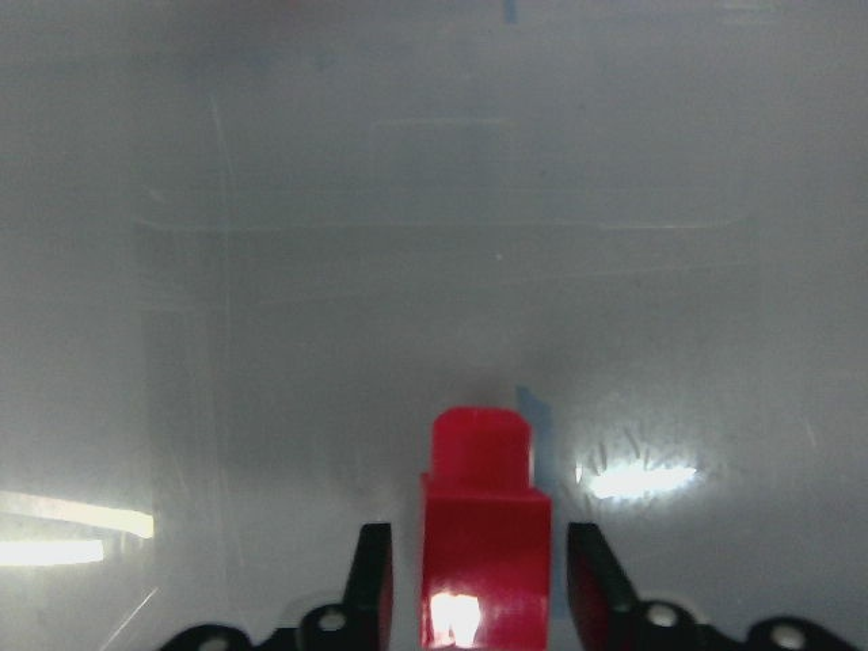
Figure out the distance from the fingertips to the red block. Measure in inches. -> 0.6 inches
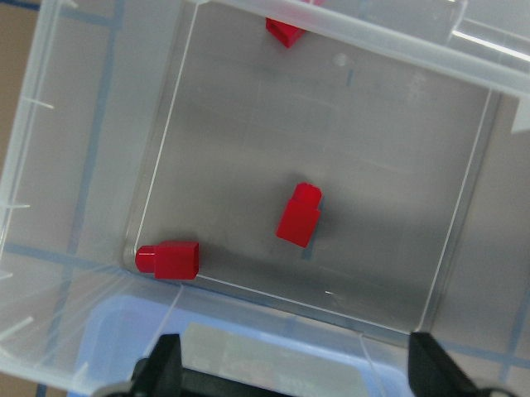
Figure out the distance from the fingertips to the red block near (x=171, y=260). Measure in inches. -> 8.6 inches
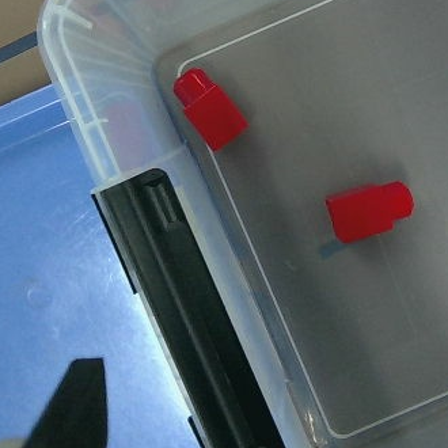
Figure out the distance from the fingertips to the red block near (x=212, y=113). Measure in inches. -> 11.3 inches
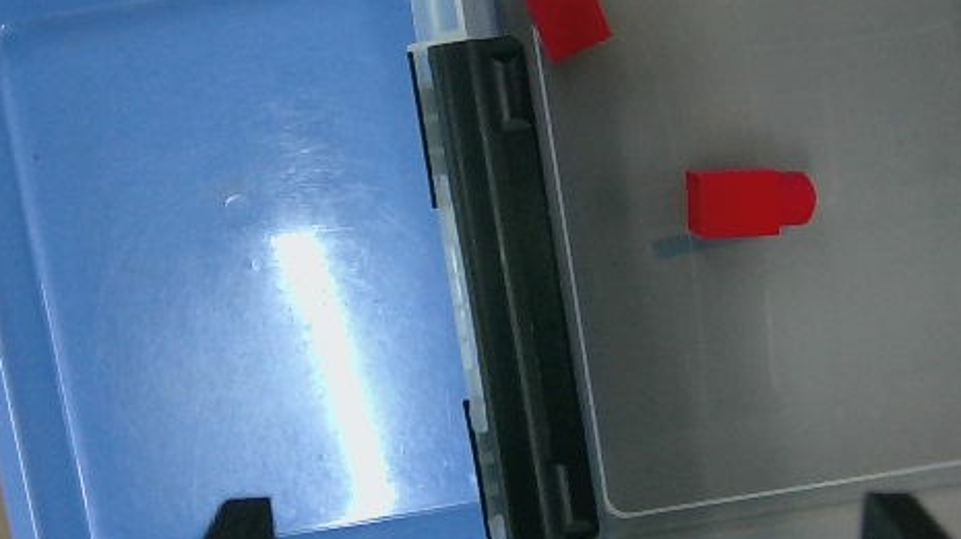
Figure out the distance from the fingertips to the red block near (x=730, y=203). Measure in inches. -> 12.4 inches
